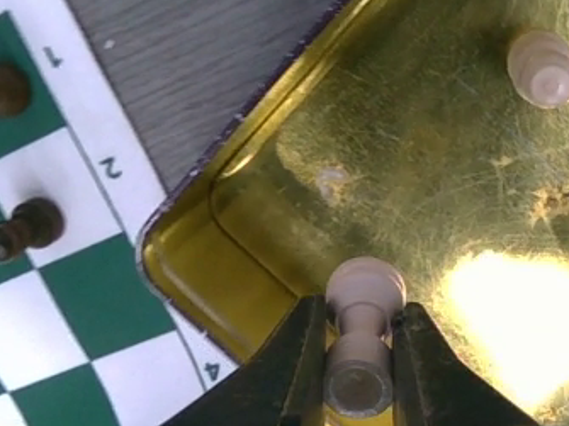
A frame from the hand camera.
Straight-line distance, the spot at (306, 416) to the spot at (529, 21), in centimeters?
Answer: 13.9 centimeters
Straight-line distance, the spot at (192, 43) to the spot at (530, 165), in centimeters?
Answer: 10.4 centimeters
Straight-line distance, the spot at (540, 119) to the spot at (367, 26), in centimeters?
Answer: 5.4 centimeters
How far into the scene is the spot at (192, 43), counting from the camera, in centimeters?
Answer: 22.0 centimeters
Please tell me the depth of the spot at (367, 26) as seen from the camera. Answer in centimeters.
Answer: 20.1 centimeters
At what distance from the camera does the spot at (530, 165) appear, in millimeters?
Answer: 202 millimeters
